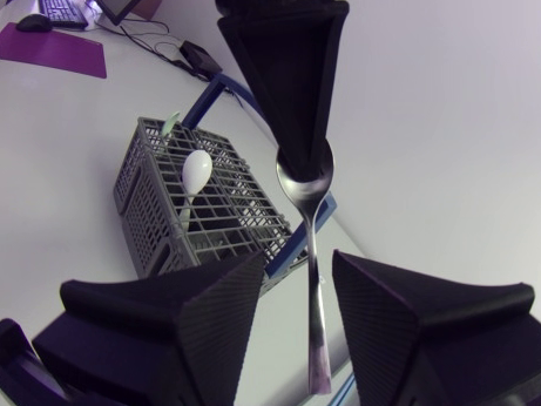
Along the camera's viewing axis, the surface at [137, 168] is 0.267 m out.
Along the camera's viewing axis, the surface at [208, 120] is 0.699 m out.
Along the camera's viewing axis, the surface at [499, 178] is 0.485 m out.
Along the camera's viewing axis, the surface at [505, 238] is 0.479 m out.
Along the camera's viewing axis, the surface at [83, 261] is 0.236 m out.
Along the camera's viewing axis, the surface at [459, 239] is 0.559 m out.
